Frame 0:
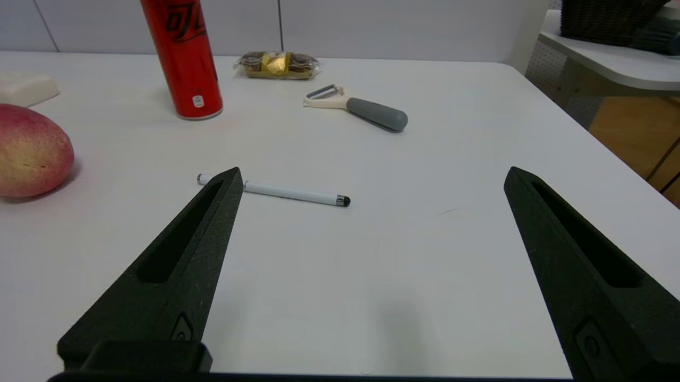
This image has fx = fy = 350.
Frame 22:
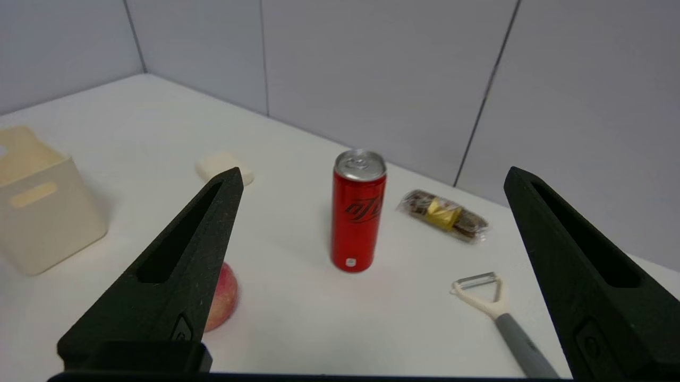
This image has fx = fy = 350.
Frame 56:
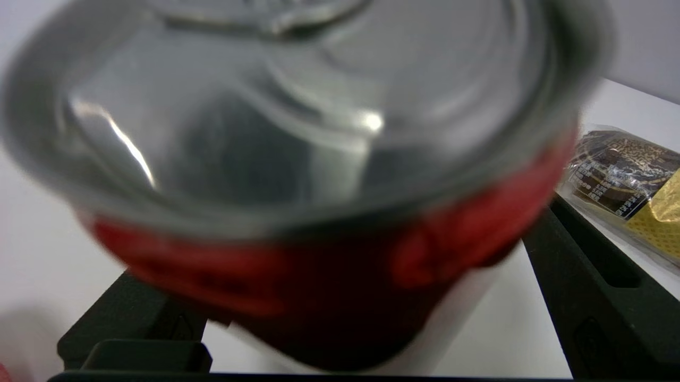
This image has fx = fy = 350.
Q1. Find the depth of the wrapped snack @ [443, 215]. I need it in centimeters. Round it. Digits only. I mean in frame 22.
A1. 49

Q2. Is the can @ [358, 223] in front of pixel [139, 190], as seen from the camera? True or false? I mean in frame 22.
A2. true

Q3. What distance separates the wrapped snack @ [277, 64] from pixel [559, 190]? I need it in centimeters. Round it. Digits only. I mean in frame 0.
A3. 40

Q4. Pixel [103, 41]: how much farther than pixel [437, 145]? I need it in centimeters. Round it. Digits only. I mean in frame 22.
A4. 22

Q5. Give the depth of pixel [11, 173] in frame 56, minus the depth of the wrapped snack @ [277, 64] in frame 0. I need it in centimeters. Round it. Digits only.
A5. -26

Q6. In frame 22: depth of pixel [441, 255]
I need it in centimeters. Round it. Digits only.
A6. 46

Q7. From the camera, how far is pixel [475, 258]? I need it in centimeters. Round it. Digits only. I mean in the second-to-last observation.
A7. 46

